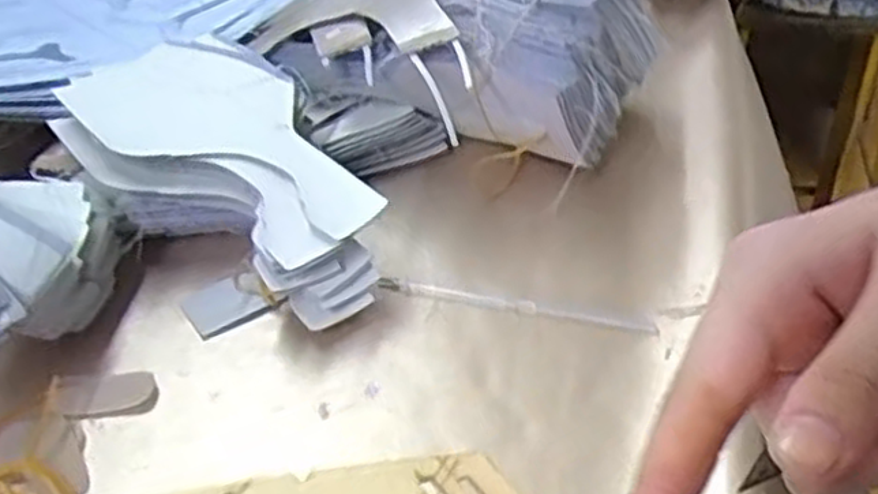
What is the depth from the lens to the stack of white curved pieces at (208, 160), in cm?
44.1
